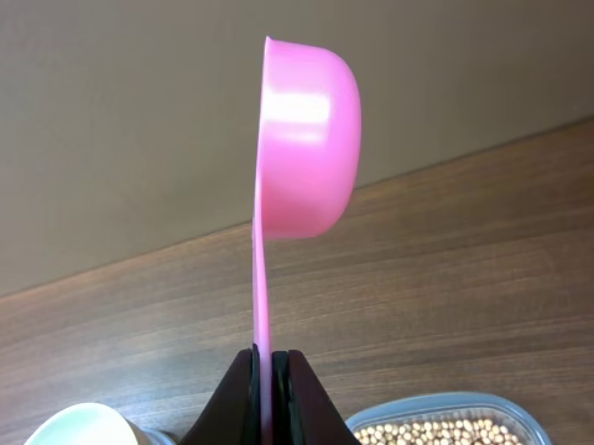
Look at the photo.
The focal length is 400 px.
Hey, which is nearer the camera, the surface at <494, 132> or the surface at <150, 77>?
the surface at <150, 77>
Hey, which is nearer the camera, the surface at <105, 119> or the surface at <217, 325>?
the surface at <105, 119>
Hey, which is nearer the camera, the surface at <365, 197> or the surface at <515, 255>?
the surface at <515, 255>
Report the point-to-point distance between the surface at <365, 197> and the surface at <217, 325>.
257 mm
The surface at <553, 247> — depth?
427 mm
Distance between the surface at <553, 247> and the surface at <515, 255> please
36 mm
